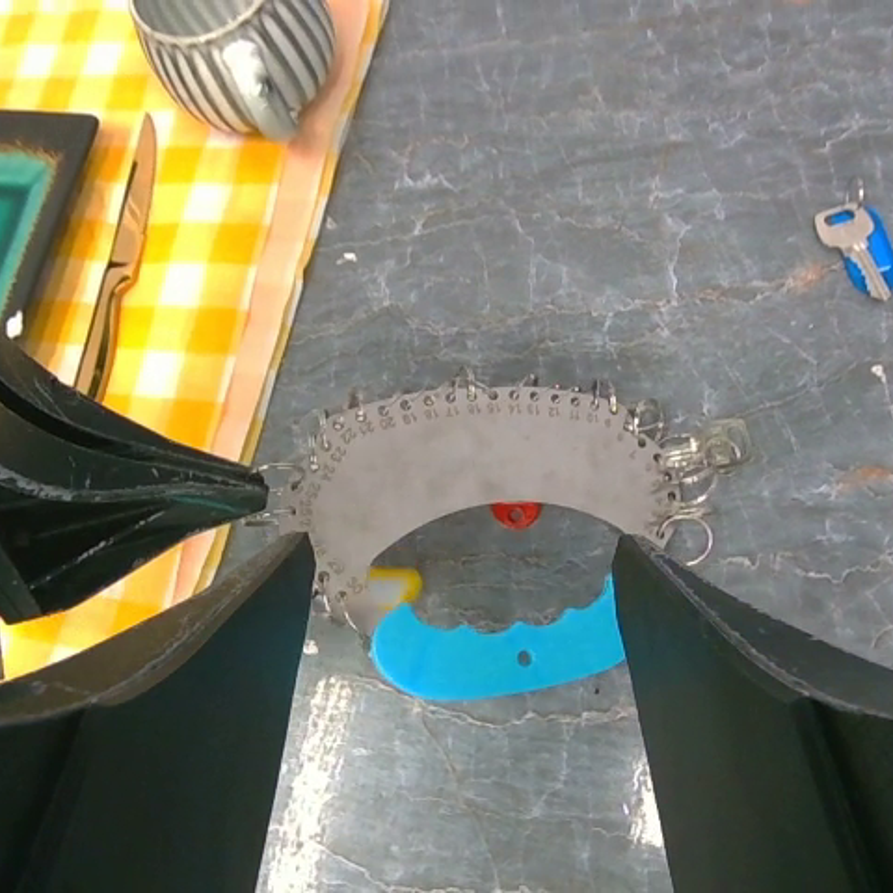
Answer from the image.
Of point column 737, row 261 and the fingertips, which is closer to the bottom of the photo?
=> The fingertips
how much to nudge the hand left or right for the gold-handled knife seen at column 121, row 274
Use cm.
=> Left by 19.2 cm
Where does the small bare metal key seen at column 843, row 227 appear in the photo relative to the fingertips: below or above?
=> Above
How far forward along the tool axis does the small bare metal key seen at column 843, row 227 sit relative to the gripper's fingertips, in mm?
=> Roughly 222 mm
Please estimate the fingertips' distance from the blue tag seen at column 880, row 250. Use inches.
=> Roughly 11.6 in
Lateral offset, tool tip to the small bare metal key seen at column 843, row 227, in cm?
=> Right by 18.1 cm
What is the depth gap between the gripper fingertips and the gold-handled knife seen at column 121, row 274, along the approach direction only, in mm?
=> Roughly 258 mm
